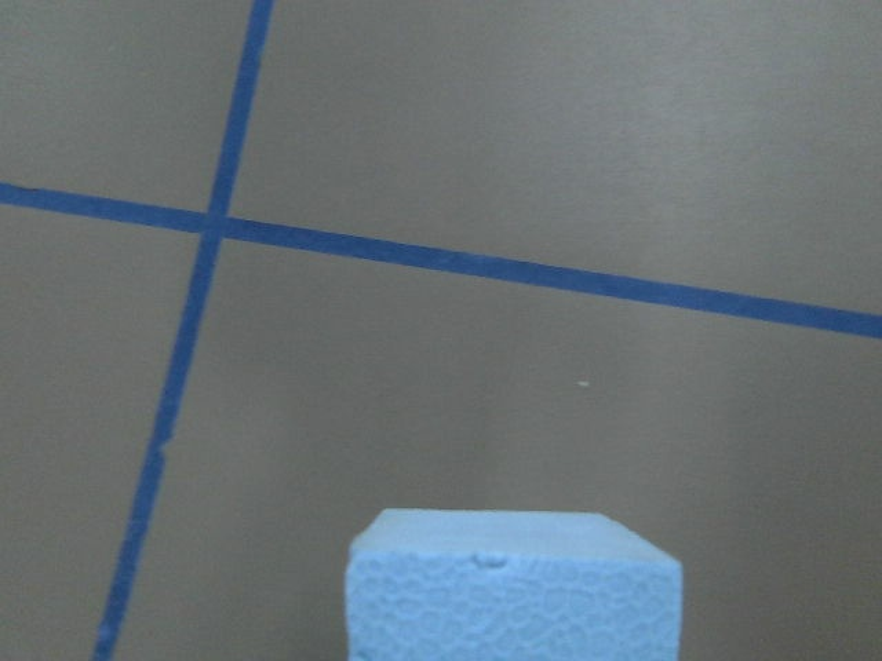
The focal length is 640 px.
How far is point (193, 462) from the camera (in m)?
0.287
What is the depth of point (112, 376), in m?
0.292
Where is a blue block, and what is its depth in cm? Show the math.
Location: (445, 585)
Edge pixels: (346, 585), (681, 585)
Apparent size = 681 - 346 = 335 px
Physical size ≈ 5.6 cm
Depth = focal length * physical size / apparent size = 640 * 5.6 / 335 = 10.7 cm
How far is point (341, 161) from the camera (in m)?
0.299
